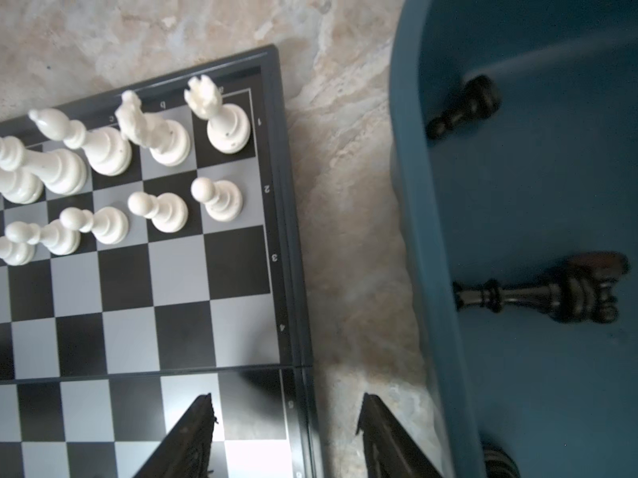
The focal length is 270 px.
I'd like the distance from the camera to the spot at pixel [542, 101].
~13.0cm

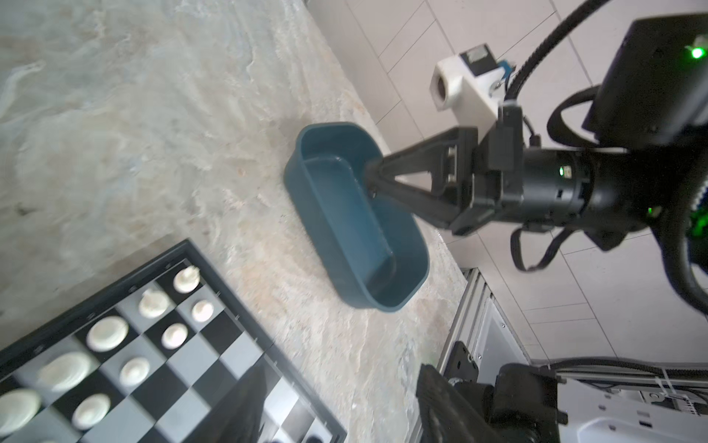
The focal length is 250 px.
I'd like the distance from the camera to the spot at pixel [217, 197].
~28.1cm

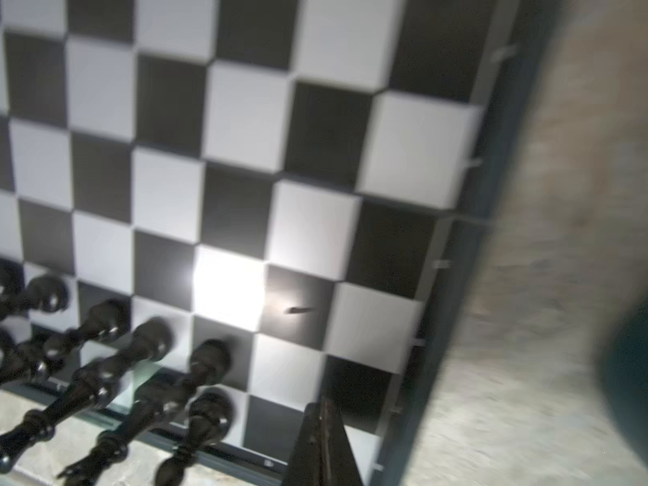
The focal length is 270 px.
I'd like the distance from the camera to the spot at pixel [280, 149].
~9.2cm

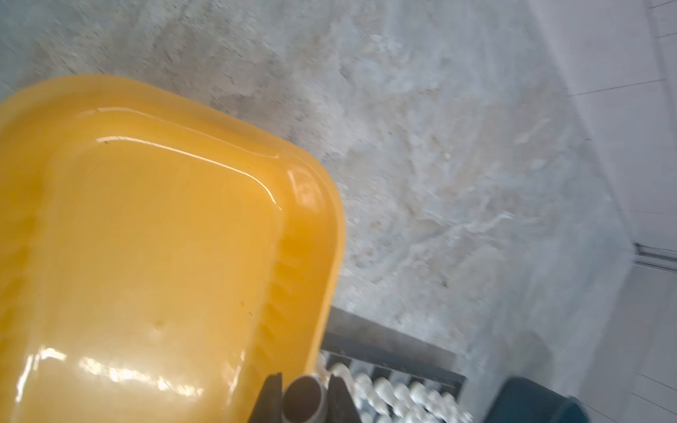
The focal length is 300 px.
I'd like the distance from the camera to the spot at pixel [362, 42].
~24.2cm

